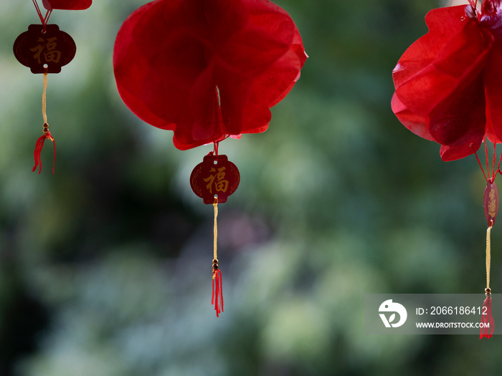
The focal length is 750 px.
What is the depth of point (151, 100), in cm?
48.1
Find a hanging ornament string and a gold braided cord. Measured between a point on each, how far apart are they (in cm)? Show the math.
Hanging ornament string: at (216, 270), depth ≈ 51.1 cm
Gold braided cord: at (488, 256), depth ≈ 51.0 cm
Gap across the image ≈ 18.6 cm
Depth gap = 51.1 - 51.0 = 0.1 cm
Total distance = √(gap across the image² + depth gap²) = √(18.6² + 0.1²) = 18.6 cm
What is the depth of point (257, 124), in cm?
49.8
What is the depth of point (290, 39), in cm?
48.6
